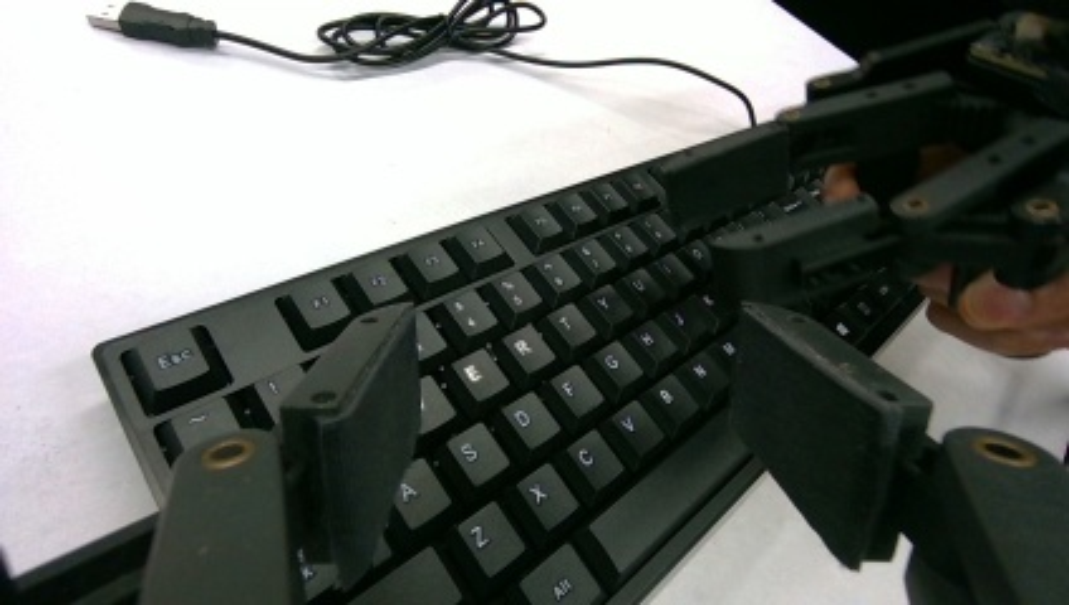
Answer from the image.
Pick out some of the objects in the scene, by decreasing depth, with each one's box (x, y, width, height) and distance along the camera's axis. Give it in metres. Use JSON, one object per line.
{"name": "black USB cable", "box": [88, 0, 668, 126], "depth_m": 0.299}
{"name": "black keyboard", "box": [93, 159, 825, 446], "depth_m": 0.176}

